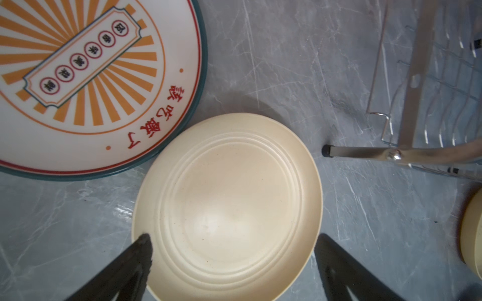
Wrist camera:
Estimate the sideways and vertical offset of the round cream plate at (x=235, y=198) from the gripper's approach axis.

0.2 cm right, 4.9 cm down

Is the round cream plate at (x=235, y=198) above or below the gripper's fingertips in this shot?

above

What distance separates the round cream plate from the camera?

19.5 cm

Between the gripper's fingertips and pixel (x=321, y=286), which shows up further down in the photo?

pixel (x=321, y=286)

